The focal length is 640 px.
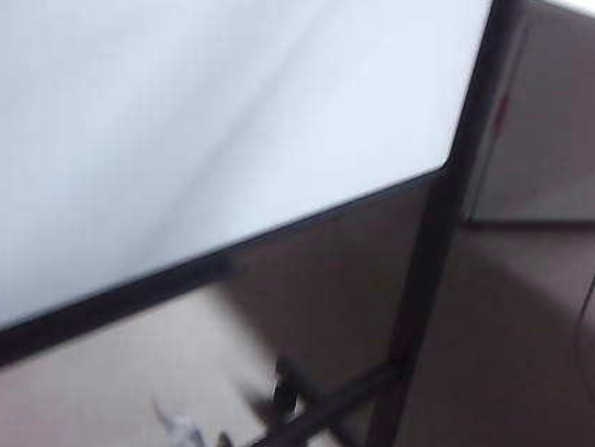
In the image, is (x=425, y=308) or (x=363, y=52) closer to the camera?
(x=363, y=52)

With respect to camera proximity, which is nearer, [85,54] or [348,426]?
[85,54]

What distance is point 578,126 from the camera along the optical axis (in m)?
1.686

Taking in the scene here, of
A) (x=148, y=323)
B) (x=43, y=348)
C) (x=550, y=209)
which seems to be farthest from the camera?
(x=550, y=209)

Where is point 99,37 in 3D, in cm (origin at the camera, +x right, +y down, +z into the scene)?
(-12.6, -11.9, 39.9)

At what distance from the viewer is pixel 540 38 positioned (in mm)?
1522

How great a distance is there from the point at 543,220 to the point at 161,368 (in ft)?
3.828

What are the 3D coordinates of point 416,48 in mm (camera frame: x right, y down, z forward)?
(112, -165, 606)

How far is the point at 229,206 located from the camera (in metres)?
0.551

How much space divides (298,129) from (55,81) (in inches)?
8.81

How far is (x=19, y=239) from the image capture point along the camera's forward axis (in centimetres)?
43.6

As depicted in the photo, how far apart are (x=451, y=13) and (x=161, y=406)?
3.149 ft

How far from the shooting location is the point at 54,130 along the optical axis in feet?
1.350

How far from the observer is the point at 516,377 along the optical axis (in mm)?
1442

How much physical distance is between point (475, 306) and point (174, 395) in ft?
2.545

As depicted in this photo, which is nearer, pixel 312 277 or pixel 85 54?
pixel 85 54

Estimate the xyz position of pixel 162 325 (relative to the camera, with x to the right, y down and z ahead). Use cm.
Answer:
(-30.5, 23.0, 144.5)

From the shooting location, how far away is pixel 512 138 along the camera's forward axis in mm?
1689

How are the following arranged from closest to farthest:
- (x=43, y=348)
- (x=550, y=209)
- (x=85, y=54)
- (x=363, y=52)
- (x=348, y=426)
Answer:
(x=85, y=54) < (x=43, y=348) < (x=363, y=52) < (x=348, y=426) < (x=550, y=209)

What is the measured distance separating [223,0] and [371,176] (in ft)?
0.913

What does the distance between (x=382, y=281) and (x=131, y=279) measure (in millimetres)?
1180

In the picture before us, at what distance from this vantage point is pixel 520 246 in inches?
72.72

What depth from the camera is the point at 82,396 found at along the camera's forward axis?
126.4cm
